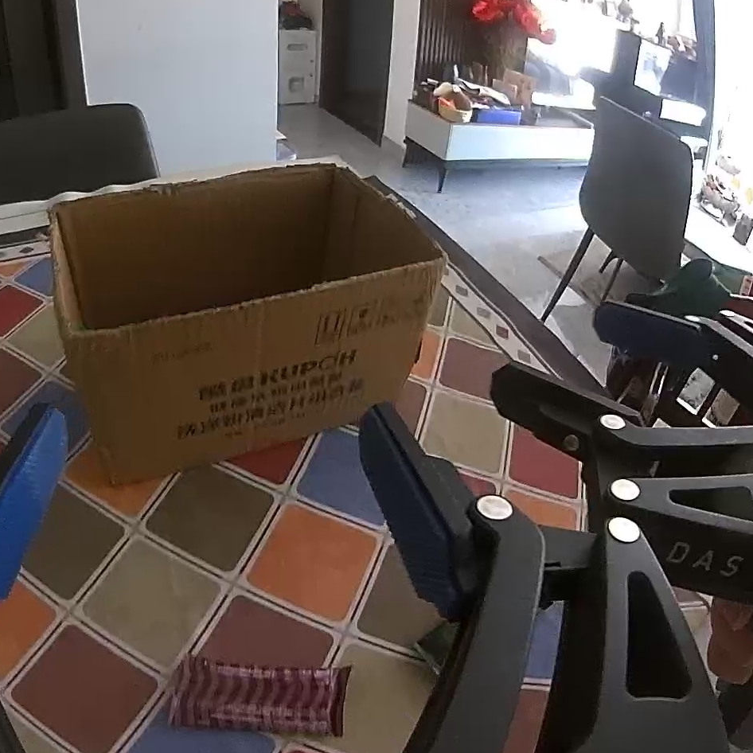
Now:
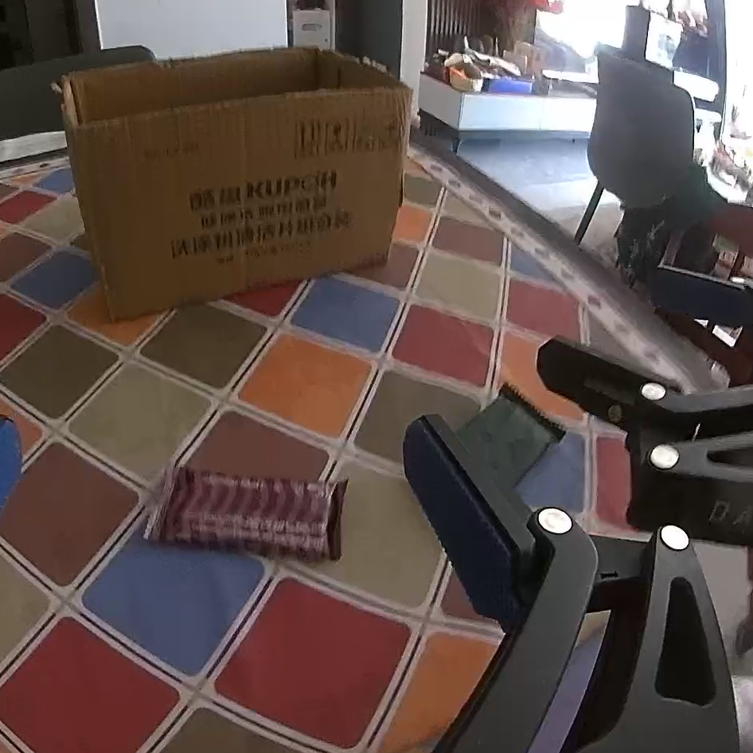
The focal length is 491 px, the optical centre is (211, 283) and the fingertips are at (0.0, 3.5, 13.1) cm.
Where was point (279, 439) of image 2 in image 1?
[287, 622]
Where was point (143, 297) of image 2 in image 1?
[146, 468]
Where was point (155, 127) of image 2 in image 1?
[164, 333]
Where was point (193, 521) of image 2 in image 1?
[211, 710]
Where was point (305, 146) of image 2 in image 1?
[327, 333]
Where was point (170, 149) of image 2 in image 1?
[180, 351]
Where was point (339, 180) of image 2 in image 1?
[358, 355]
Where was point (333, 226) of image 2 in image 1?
[346, 392]
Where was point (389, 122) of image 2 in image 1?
[418, 295]
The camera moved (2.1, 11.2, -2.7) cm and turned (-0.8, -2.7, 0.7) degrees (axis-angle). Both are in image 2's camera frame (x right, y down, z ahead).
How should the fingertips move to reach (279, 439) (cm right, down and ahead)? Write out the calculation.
Match in image 1: (287, 622)
Lens distortion: too large to triangulate
Depth: about 26.5 cm
Right of the camera: about 3.8 cm
Down from the camera: about 8.8 cm
From the fingertips = (right, down, depth) - fingertips = (3.8, 8.8, 26.5) - (0.0, 3.5, 13.1) = (3.8, 5.3, 13.4) cm
Would closing now pinch that exact spot? no
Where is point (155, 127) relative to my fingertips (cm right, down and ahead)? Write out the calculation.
Match in image 1: (164, 333)
Lens distortion: small
Without the rotation = (164, 333) rotated by (0.8, 2.7, -0.7) degrees = (188, 326)
Shift in y = 326 - 127 = 199 px
Pixels from centre = 326 - 283 = 43 px
Depth = (focal length * move down - pixels from centre * move ahead) / shift = (491 * 11.2 - 43 * (-2.7)) / 199 = (5499.2 - (-116.1)) / 199 = 5615.3 / 199 = 28.2 cm
Right of the camera: about -3.4 cm
Down from the camera: about -9.3 cm
From the fingertips = (right, down, depth) - fingertips = (-3.4, -9.3, 28.2) - (0.0, 3.5, 13.1) = (-3.4, -12.8, 15.1) cm
Would closing now pinch that exact spot? no
